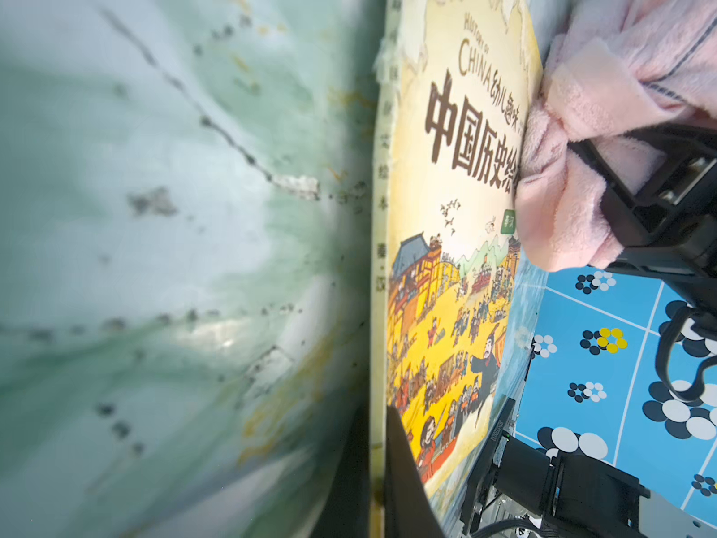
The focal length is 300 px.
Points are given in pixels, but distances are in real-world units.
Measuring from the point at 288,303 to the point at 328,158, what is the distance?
0.093ft

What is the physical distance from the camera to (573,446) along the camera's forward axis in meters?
0.618

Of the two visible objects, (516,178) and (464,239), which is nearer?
(464,239)

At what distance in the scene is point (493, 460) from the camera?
1.183 ft

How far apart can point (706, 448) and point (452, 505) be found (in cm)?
57.4

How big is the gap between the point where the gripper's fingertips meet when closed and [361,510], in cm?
3.7

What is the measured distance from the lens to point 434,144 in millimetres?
87

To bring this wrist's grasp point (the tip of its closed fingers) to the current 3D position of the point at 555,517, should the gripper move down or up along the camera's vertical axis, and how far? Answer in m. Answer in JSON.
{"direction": "down", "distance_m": 0.197}

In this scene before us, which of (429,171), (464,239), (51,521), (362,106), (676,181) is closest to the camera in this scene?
(51,521)

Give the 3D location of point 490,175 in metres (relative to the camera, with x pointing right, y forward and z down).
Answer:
(0.061, 0.136, -0.041)

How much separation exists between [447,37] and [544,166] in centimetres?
12.7

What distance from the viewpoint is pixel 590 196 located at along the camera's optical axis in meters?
0.160

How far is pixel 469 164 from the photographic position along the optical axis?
0.113 m

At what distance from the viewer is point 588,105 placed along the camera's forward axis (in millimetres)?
150

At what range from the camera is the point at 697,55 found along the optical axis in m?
0.131

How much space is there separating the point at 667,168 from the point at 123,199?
232 millimetres

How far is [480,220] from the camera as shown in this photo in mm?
138

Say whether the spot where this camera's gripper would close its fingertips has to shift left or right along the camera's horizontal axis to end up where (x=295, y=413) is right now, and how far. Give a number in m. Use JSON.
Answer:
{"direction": "left", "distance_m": 0.019}

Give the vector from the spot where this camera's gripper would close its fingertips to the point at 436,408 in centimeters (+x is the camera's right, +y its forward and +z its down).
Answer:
(3.3, 4.7, 1.6)

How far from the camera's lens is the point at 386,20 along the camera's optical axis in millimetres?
58

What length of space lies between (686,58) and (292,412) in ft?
0.726

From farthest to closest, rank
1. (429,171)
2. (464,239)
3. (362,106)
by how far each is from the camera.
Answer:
(464,239) → (429,171) → (362,106)

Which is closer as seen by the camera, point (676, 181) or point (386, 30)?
point (386, 30)

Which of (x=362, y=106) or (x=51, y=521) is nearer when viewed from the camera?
(x=51, y=521)

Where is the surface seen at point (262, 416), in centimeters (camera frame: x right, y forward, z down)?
(-1.9, 6.4, 2.8)

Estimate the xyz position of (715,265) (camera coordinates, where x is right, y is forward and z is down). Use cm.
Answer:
(17.1, 13.7, -0.1)
